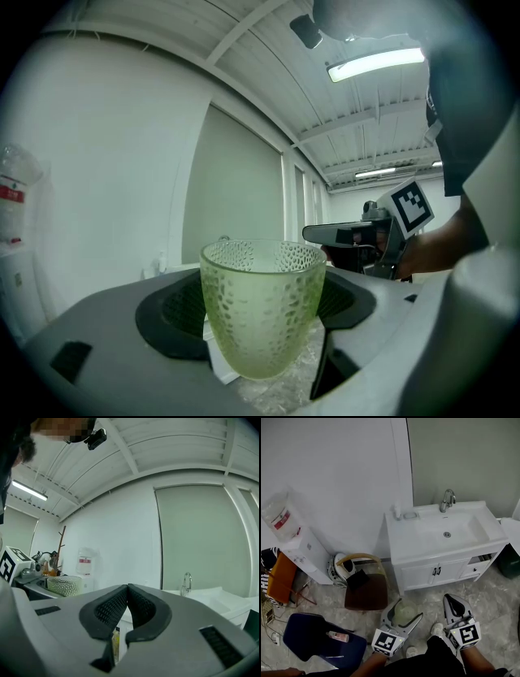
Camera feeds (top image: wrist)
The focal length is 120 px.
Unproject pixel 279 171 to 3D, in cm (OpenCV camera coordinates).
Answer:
(33.9, -65.8, 216.2)

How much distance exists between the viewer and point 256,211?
1569 mm

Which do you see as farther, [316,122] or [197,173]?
[316,122]

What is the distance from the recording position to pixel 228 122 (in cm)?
137.0

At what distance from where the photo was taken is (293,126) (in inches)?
77.96

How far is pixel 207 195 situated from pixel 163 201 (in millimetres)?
430

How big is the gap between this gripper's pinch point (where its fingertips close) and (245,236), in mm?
1297

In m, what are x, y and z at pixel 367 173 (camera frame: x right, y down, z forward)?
(2.861, -0.915, 2.659)

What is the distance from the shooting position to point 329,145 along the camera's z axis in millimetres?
2397

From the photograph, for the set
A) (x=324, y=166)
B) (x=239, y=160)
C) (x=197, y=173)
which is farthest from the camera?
(x=324, y=166)

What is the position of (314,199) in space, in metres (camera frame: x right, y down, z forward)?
(1.352, -0.197, 2.995)

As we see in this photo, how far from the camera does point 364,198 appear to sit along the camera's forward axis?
356.2 cm

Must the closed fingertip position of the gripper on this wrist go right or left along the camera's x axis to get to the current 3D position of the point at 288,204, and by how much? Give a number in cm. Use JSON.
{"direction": "right", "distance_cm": 45.5}

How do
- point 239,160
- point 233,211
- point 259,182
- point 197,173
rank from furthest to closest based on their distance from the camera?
point 259,182, point 239,160, point 233,211, point 197,173

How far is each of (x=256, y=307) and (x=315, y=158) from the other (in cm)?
344.1

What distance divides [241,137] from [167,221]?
1.370m

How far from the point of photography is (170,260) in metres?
0.652

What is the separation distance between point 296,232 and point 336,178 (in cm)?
306.8

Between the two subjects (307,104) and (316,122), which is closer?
(307,104)

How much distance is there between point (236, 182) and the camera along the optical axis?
137.2 cm

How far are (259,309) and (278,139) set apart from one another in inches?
89.51

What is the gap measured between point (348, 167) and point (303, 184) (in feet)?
4.902

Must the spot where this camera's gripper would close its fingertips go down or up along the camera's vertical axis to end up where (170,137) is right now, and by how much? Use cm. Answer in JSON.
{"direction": "up", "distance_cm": 58.1}

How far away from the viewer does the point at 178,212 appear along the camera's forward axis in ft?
2.431

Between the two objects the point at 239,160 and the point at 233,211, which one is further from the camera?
the point at 239,160

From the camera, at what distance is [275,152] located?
2.160m

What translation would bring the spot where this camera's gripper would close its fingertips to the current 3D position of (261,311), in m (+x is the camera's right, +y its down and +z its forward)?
(-0.008, 0.028, -0.032)
